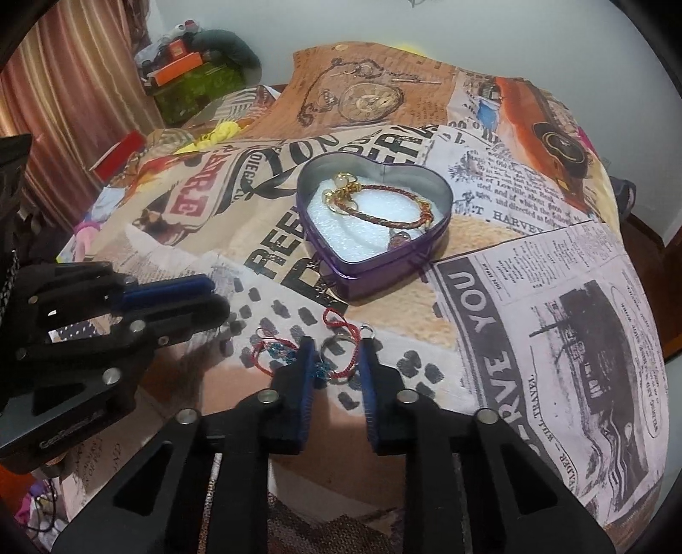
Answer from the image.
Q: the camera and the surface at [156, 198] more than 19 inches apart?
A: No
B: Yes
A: A
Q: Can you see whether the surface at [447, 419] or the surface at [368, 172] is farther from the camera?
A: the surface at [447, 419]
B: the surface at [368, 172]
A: B
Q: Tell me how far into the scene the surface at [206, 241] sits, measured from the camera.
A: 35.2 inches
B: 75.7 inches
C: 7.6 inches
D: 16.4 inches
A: C
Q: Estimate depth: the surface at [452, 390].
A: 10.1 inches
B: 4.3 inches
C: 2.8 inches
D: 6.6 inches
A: B
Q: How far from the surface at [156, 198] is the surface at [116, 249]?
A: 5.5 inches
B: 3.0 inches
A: B
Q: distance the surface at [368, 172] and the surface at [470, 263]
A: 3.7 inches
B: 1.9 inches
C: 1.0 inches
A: A
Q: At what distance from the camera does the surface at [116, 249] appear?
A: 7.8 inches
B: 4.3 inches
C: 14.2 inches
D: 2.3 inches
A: A
